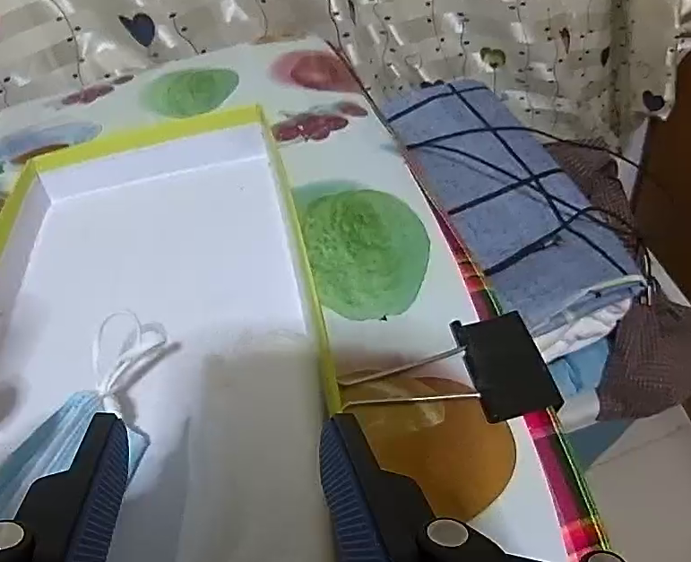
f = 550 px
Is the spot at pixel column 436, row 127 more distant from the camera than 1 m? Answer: no
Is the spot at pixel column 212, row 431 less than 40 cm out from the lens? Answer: yes
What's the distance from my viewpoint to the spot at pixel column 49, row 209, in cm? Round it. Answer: 30 cm
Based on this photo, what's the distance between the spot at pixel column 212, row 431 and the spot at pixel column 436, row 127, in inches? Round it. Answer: 21 in
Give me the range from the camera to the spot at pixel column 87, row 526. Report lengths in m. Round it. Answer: 0.08 m
